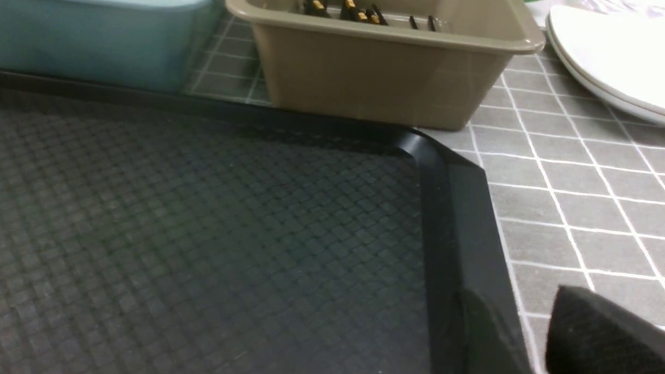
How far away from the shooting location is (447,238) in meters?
0.277

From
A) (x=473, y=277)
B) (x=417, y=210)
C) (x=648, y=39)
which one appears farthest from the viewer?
(x=648, y=39)

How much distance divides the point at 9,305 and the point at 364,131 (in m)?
0.251

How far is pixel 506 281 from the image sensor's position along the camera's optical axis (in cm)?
24.6

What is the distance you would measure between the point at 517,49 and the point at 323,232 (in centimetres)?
18.1

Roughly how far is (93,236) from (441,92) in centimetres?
25.8

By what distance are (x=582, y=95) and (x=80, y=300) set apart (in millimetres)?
462

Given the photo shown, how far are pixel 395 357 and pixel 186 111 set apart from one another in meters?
0.250

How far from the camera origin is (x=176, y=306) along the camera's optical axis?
0.830ft

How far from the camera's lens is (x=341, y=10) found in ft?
1.865

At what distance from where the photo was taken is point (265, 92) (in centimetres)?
43.3

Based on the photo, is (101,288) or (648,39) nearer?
(101,288)

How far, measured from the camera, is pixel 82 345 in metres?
0.232

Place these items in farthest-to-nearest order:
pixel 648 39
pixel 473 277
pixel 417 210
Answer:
pixel 648 39, pixel 417 210, pixel 473 277

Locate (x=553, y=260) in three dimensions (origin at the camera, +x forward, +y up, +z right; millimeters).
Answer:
(306, -46, 138)

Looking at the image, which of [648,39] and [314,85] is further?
[648,39]

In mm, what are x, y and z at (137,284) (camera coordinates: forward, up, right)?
(262, -52, -103)

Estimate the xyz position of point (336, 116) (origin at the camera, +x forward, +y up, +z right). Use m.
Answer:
(0.382, 0.055, 0.003)

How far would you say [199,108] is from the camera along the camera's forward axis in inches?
15.19

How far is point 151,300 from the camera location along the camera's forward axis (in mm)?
255

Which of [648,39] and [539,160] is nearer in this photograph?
[539,160]

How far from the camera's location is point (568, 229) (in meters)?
0.330

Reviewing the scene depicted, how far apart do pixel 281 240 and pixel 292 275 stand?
2.7 cm
